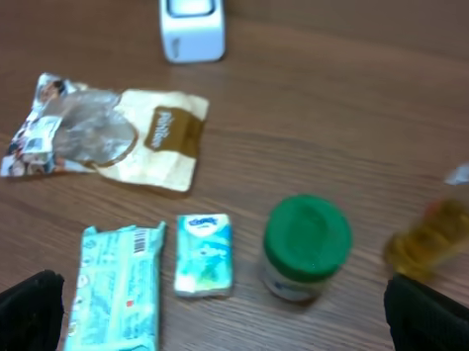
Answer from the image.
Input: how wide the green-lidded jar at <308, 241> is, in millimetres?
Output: I'd say 60 millimetres.
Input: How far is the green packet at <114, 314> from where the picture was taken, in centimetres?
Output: About 26.7 centimetres from the camera.
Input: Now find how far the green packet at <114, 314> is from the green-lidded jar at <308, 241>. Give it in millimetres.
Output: 172 millimetres
